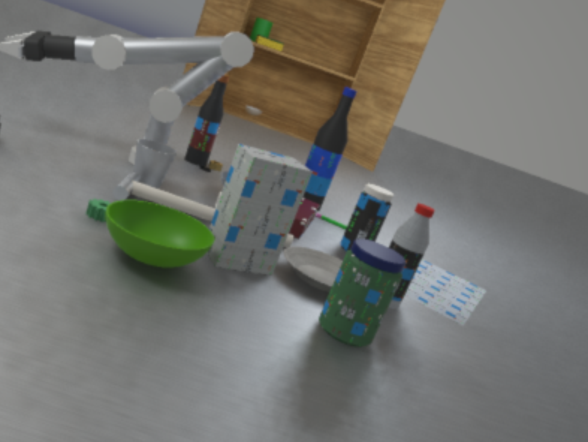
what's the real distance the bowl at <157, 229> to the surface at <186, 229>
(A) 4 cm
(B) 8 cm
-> A
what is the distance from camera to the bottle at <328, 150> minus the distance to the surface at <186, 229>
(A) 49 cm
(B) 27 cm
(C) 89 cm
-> A
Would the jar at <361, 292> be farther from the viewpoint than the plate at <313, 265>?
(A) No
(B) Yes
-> A
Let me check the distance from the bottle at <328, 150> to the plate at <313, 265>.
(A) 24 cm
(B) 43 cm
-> B
